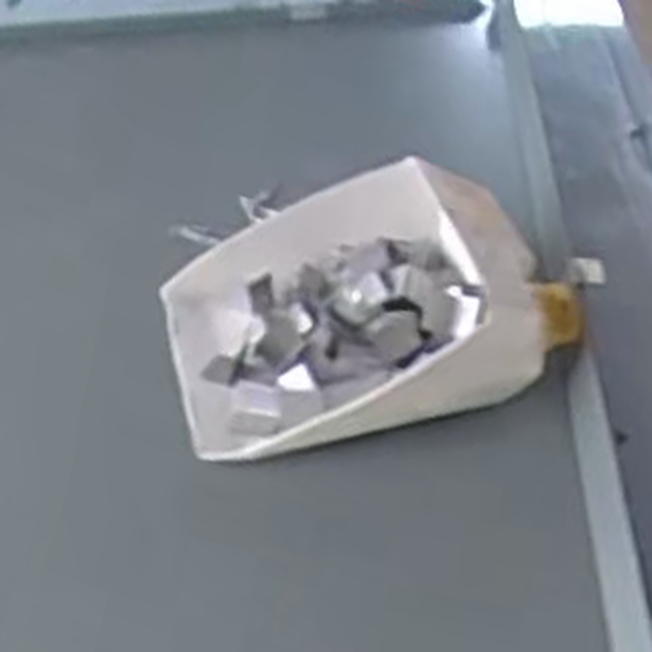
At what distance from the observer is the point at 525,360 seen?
922mm

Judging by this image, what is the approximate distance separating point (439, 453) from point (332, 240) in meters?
0.21

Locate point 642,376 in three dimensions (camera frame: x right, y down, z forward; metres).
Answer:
(0.219, 0.035, 0.955)

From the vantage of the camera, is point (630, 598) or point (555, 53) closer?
point (630, 598)

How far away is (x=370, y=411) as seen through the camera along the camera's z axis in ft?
3.01

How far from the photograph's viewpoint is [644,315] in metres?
1.00

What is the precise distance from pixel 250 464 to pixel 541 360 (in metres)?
0.21

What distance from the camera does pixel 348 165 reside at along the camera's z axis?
5.003ft

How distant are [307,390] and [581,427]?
7.25 inches

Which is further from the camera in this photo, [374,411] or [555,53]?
[555,53]

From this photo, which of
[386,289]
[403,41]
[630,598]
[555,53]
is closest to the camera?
[630,598]

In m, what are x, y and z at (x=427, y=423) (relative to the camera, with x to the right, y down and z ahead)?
(0.068, 0.066, 0.934)

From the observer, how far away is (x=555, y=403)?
36.61 inches

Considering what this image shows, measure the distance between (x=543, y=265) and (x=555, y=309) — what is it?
0.253 ft

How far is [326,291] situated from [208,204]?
561 millimetres

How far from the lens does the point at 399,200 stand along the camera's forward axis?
1.04m

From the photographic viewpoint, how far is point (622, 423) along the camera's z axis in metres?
0.91

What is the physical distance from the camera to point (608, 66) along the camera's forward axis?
126.3 cm

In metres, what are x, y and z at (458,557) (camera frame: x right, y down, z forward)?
(0.083, 0.146, 0.875)

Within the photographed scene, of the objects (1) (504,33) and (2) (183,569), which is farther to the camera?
(1) (504,33)

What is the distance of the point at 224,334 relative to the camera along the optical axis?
1010mm

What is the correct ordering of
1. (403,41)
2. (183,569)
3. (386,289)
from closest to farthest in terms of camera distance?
(183,569) → (386,289) → (403,41)

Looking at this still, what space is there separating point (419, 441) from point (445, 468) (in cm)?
2.7
